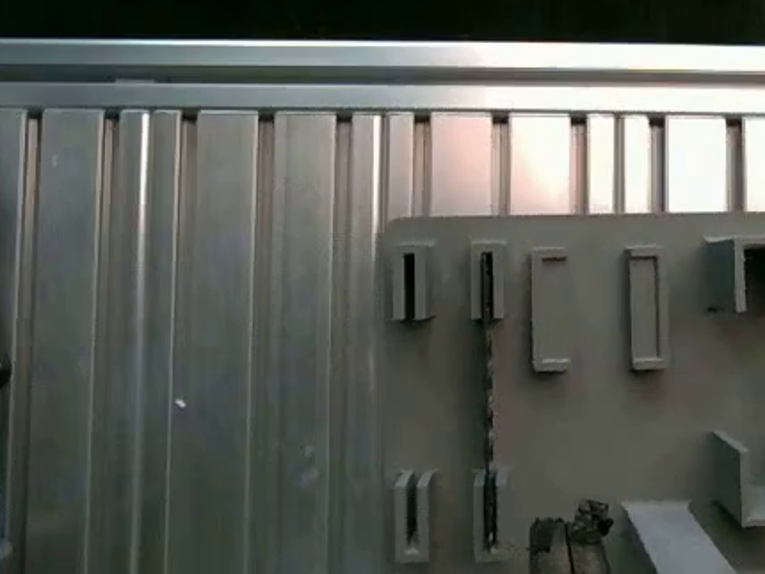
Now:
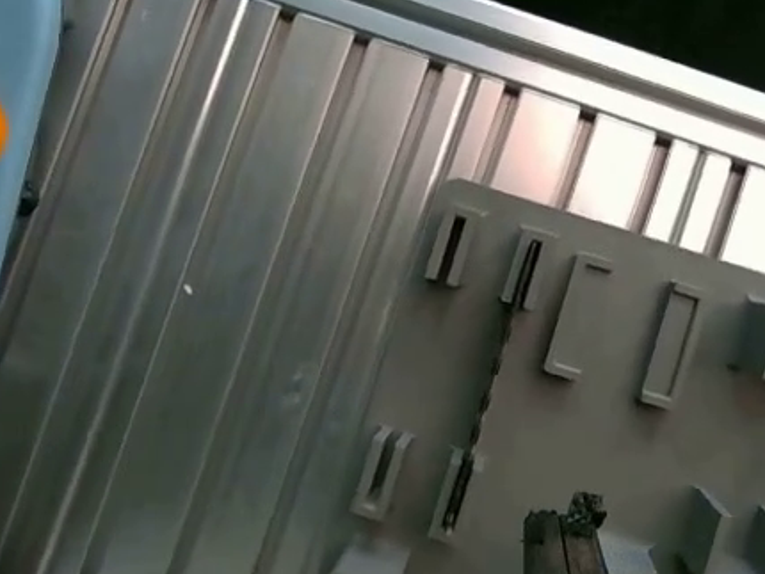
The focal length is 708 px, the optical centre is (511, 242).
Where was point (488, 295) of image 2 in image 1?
[460, 317]
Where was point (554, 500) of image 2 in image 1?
[585, 488]
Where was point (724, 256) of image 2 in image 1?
[670, 208]
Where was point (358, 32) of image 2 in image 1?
[261, 112]
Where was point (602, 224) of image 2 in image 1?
[545, 216]
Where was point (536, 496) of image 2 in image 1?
[567, 490]
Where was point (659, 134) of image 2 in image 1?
[572, 114]
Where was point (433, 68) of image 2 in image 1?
[342, 121]
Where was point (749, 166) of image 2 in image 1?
[666, 116]
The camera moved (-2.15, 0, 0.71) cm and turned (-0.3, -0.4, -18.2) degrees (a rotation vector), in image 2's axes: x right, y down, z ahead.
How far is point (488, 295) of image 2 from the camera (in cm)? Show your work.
In image 1: (460, 317)
Lens distortion: small
Without the rotation = (460, 317) rotated by (0.3, 0.4, 18.2) degrees = (445, 294)
Parallax in x = 445 - 488 = -43 px
Pixels from centre = 445 - 511 = -66 px
Depth = (focal length * move right - pixels from centre * move ahead) / parallax = (708 * (-2.15) - (-66) * 0.71) / (-43) = (-1522.2 - (-46.86)) / (-43) = -1475.34 / (-43) = 34.3 cm
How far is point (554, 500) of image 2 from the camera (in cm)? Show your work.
In image 1: (585, 488)
Lens distortion: small
Without the rotation = (585, 488) rotated by (0.3, 0.4, 18.2) degrees = (510, 496)
Parallax in x = 510 - 554 = -44 px
Pixels from centre = 510 - 511 = -1 px
Depth = (focal length * move right - pixels from centre * move ahead) / parallax = (708 * (-2.15) - (-1) * 0.71) / (-44) = (-1522.2 - (-0.71)) / (-44) = -1521.49 / (-44) = 34.6 cm
